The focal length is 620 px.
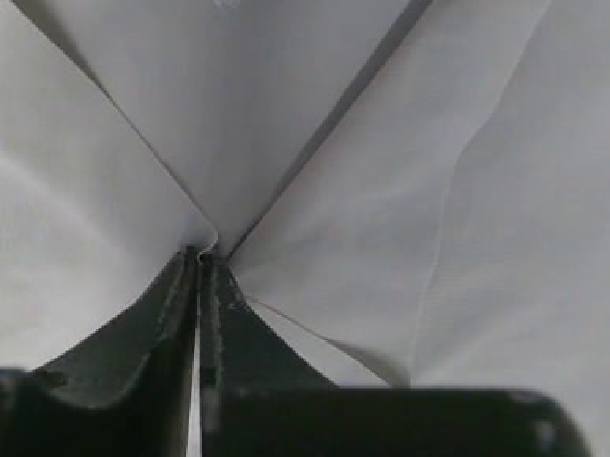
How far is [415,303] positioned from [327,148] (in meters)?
0.052

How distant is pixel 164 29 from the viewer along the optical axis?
0.120 m

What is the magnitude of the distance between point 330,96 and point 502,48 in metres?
0.037

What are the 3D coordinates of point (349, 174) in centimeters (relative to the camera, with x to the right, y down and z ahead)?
(1.0, -1.2, 14.2)

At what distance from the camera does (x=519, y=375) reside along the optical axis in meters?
0.184

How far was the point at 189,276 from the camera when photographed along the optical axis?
0.403 ft

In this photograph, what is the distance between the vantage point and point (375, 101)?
0.134m

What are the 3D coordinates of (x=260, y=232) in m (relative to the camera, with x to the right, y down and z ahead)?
(-0.011, 0.001, 0.147)

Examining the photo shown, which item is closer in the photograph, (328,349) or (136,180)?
(136,180)

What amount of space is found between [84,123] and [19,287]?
0.046 meters

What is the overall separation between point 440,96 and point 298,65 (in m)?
0.032

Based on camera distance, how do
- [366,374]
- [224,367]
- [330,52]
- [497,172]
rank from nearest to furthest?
[224,367], [330,52], [497,172], [366,374]

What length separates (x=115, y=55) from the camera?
122mm

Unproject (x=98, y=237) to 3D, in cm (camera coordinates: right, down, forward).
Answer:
(-4.8, 0.2, 14.0)

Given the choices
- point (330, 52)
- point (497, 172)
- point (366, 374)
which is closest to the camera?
point (330, 52)

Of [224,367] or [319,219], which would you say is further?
[319,219]

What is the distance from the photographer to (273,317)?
15.8 cm

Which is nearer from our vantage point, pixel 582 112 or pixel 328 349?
pixel 582 112

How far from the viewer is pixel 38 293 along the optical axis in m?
0.145

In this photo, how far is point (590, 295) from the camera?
17.3 centimetres

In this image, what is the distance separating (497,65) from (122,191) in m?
0.086

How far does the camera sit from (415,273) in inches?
6.35

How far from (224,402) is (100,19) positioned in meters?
0.104
